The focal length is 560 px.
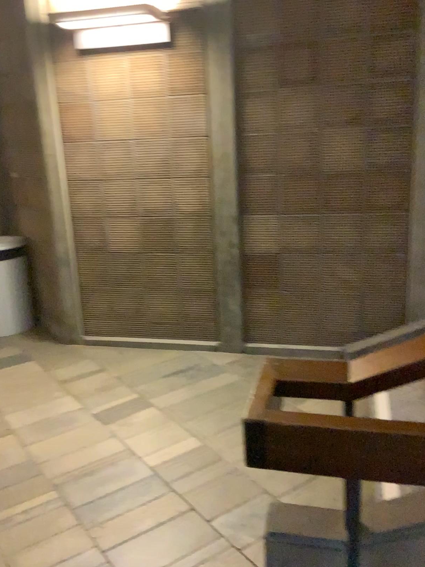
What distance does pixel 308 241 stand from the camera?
3.54 meters

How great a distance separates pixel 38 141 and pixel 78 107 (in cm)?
38

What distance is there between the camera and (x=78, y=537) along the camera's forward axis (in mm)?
2182

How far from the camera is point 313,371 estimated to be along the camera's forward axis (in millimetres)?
1340

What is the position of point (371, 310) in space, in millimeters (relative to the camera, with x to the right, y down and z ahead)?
(1004, 169, 3552)

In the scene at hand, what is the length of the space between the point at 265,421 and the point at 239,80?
2.70 meters

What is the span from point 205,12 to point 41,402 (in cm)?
249

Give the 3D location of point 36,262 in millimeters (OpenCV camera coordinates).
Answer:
(-1370, -161, 4355)

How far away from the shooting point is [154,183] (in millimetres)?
3688

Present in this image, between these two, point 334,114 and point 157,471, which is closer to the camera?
point 157,471

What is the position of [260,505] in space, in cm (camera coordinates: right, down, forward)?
(20, 91, 232)

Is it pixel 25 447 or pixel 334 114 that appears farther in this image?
pixel 334 114

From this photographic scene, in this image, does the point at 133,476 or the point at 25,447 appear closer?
the point at 133,476

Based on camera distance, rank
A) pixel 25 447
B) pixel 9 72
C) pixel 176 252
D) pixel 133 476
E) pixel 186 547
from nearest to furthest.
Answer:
pixel 186 547
pixel 133 476
pixel 25 447
pixel 176 252
pixel 9 72

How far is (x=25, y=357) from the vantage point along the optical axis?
3.97 m

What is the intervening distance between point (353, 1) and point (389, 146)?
83cm

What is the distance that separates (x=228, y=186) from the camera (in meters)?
3.57

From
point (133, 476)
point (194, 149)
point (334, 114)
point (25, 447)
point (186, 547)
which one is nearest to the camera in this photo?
point (186, 547)

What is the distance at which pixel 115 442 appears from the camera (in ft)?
9.26

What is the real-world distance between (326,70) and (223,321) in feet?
5.65

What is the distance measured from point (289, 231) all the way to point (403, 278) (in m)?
0.75

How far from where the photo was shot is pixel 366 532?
142 cm

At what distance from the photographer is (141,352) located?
12.9 feet
